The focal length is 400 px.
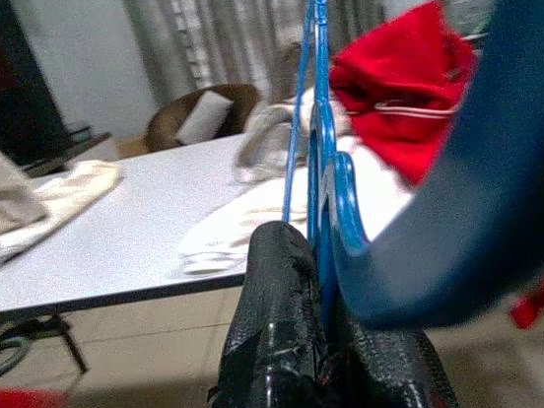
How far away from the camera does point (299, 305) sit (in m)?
0.067

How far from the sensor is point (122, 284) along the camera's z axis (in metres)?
0.468

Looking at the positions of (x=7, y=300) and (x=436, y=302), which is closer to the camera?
(x=436, y=302)

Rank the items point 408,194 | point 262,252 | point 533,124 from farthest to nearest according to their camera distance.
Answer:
point 408,194
point 262,252
point 533,124

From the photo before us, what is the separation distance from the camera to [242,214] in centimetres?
45.1

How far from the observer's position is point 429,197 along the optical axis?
0.068 metres

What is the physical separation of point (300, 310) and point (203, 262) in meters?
0.381

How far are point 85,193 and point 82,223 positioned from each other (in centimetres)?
14.4

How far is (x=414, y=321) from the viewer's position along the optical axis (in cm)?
6.5

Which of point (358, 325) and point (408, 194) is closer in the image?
point (358, 325)

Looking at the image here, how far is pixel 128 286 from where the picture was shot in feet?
1.504

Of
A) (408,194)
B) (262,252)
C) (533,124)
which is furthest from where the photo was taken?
(408,194)

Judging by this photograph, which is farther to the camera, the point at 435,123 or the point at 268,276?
the point at 435,123

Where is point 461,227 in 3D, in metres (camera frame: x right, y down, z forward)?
(0.030, 0.004, 0.063)

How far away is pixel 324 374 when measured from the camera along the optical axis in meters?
0.062

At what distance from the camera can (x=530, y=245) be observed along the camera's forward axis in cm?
6.1

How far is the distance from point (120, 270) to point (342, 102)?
0.369 meters

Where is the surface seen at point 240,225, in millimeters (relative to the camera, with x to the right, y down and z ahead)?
(-34, 24, 442)

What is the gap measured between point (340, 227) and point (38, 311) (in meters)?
0.489

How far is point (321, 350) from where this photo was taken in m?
0.064

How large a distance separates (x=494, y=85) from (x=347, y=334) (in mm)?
47

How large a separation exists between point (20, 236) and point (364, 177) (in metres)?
0.547

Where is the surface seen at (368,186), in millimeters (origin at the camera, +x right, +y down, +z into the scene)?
(109, -19, 451)
